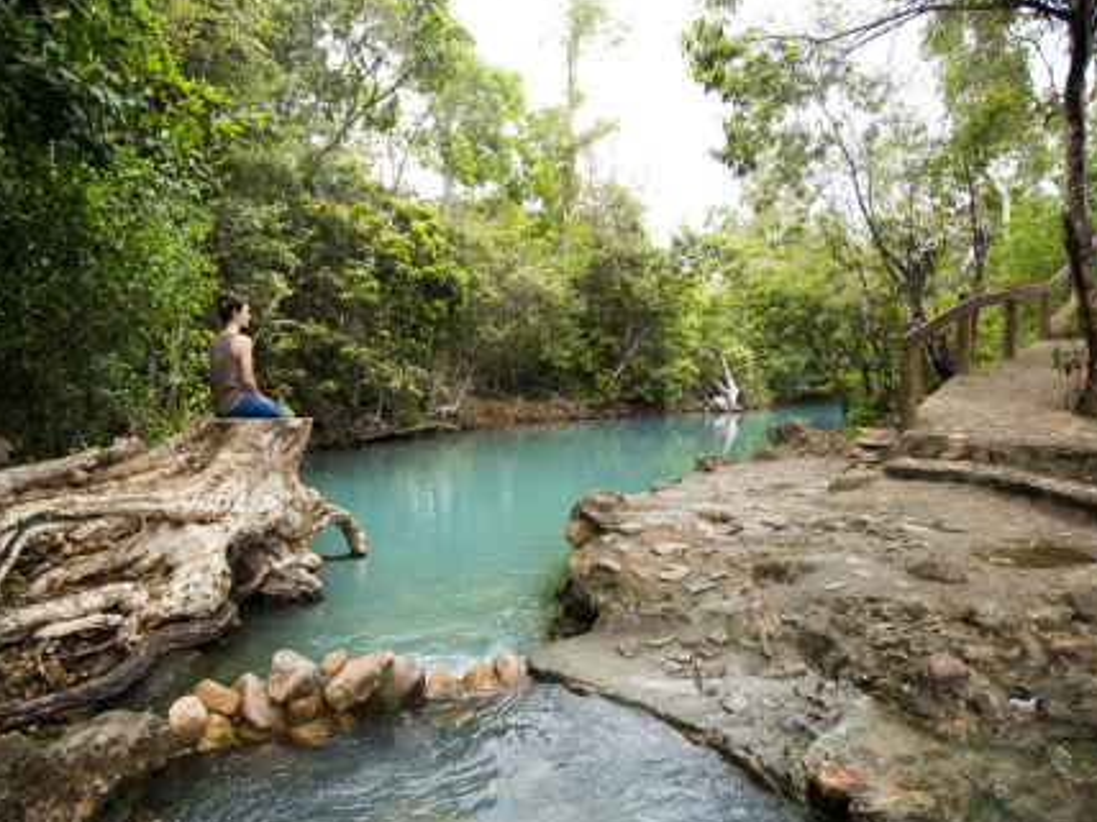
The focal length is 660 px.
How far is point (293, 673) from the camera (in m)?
3.641
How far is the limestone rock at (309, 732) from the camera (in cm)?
350.0
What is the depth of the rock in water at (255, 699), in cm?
352.1
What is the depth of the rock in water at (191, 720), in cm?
334.2
